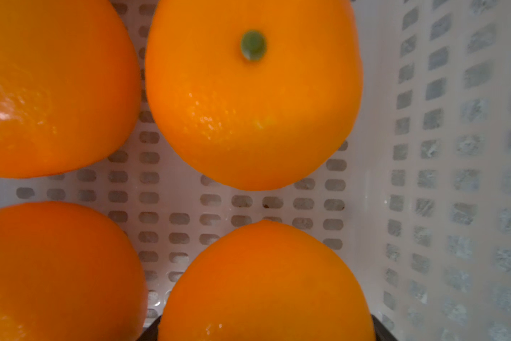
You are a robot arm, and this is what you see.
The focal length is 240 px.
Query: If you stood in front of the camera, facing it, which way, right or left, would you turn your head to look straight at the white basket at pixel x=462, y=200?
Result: left
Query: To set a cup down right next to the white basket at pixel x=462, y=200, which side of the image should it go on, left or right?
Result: right
